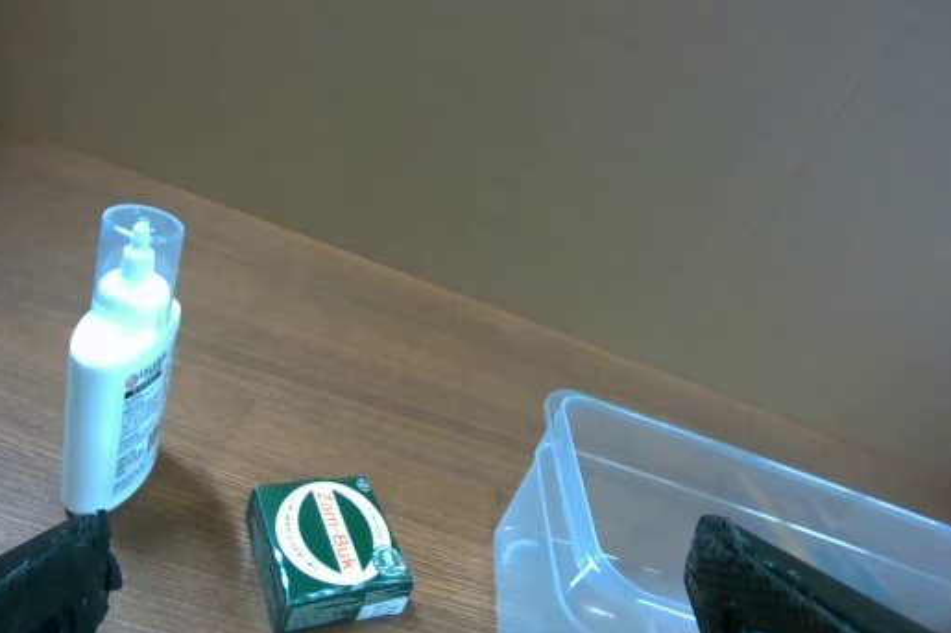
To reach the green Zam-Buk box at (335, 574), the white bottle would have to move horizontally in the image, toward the right.
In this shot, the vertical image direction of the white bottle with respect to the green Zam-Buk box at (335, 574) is up.
